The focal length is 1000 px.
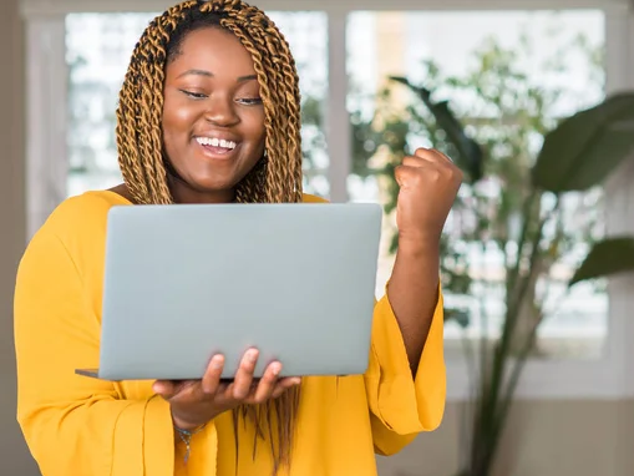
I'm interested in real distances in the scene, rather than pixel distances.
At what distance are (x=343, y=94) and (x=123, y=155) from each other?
322 centimetres

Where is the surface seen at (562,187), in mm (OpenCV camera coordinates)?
(974, -200, 3941)

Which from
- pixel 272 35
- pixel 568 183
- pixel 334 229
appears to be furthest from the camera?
pixel 568 183

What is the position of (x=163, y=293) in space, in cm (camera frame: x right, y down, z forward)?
(-16, 6, 105)

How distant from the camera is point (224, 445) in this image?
4.18ft

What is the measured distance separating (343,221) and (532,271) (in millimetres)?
3225

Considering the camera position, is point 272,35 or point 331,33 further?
point 331,33

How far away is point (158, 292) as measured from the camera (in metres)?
1.05

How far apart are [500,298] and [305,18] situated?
5.01 feet

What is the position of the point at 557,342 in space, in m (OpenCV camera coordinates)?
(1.09, 0.47, 4.49)

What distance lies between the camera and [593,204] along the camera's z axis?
4504 mm

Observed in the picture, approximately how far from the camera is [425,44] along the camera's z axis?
177 inches

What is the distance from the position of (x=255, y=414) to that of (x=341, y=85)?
3319 mm

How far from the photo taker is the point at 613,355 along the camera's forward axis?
4.53 m

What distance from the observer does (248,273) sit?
106 cm

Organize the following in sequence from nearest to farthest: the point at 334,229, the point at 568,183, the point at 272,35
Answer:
the point at 334,229 < the point at 272,35 < the point at 568,183

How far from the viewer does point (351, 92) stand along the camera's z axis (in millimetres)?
4491

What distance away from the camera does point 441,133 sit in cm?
441

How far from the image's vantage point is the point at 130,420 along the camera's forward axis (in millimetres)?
1138

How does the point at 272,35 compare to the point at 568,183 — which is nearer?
the point at 272,35

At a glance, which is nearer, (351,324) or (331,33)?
(351,324)

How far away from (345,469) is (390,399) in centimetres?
11

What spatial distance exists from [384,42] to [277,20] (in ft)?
1.62
